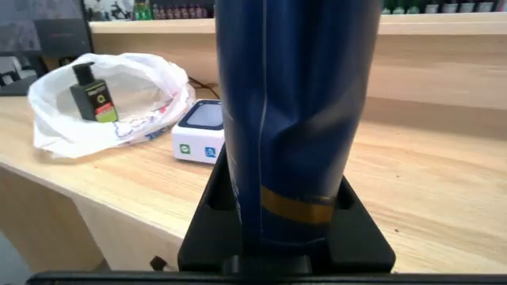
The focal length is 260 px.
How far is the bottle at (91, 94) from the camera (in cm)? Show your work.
Physical size: about 7.0 cm
Edges: (74, 101), (107, 88)
Size in pixels = sqrt((107 - 74)^2 + (101 - 88)^2) = 35 px
Depth = focal length * physical size / size in pixels = 260 * 7.0 / 35 = 52.0 cm
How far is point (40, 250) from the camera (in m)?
1.099
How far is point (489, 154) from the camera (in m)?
0.386
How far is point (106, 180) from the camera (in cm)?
41.8
